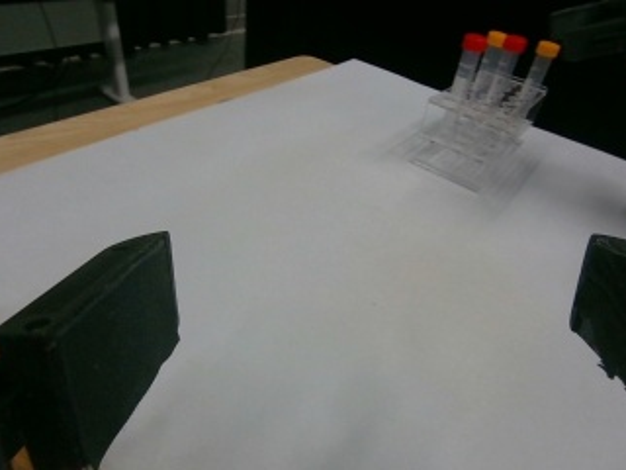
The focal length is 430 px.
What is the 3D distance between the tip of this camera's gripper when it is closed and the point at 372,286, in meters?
0.196

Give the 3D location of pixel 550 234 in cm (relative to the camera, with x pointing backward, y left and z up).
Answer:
(-38.1, -22.0, 0.1)

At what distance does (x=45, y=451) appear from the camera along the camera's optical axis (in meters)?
0.063

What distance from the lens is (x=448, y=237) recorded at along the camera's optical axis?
359mm

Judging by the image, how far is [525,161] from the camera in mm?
488

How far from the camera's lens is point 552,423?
9.29 inches

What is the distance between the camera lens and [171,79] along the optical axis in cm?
205.5

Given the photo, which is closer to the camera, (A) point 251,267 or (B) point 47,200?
(A) point 251,267

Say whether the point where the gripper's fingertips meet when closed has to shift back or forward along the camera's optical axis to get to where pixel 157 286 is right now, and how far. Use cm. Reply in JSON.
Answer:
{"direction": "back", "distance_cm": 2.9}

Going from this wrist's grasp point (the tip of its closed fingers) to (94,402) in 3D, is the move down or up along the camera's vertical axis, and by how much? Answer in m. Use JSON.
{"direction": "down", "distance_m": 0.018}

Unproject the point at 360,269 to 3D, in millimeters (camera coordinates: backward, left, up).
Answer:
(-317, -36, -26)

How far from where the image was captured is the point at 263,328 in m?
0.268

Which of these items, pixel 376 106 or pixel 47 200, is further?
pixel 376 106

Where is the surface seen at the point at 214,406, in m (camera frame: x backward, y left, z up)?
(-0.226, 0.052, -0.090)

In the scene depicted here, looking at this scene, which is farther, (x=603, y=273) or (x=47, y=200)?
(x=47, y=200)

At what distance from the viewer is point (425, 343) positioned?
0.271 meters

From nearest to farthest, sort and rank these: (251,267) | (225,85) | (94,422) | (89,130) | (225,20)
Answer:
(94,422) → (251,267) → (89,130) → (225,85) → (225,20)

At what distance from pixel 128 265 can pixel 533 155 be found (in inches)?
20.92

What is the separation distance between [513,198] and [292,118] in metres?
0.259

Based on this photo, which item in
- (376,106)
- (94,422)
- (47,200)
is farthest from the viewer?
(376,106)

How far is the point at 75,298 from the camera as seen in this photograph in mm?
66

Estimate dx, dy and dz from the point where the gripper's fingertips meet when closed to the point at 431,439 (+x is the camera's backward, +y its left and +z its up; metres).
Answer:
(-0.110, -0.048, -0.101)

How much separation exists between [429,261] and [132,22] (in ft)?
7.621

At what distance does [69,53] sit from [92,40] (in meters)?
0.460

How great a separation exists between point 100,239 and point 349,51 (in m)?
1.187

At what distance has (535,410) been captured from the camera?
0.242m

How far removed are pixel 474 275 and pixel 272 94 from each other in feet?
1.148
